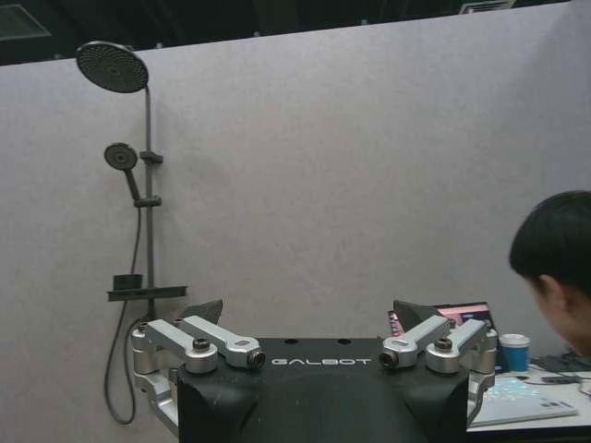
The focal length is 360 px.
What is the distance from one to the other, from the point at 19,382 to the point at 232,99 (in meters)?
1.464

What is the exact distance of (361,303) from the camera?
1.420 m

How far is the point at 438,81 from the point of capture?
151.7cm

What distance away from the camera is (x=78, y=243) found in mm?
1526

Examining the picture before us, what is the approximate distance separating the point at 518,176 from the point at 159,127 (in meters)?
1.511

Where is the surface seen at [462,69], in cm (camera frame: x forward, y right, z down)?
(151.7, 71.8, -65.3)

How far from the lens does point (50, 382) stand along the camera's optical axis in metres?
1.453

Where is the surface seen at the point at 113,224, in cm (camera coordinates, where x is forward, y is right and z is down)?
(152.6, -75.8, 0.3)

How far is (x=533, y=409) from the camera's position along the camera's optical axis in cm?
91.5

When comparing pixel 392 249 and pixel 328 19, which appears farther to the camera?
pixel 328 19

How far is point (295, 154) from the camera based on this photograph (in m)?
1.514

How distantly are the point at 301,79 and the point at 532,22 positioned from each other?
1006 mm

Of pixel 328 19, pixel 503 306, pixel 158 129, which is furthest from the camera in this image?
pixel 328 19

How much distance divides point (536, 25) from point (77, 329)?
2.308 m

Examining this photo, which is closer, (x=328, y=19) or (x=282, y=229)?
(x=282, y=229)

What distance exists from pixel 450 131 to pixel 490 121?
0.172 meters

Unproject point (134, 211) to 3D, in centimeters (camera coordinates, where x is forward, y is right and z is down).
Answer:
(152.7, -66.7, -5.2)

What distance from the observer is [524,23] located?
152.6 cm

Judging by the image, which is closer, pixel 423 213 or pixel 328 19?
pixel 423 213

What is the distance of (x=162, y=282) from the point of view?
58.34 inches

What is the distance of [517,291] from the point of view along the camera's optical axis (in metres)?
1.392

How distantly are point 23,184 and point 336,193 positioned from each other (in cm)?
136.9

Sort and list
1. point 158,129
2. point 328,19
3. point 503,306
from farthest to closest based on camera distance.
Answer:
point 328,19 > point 158,129 > point 503,306
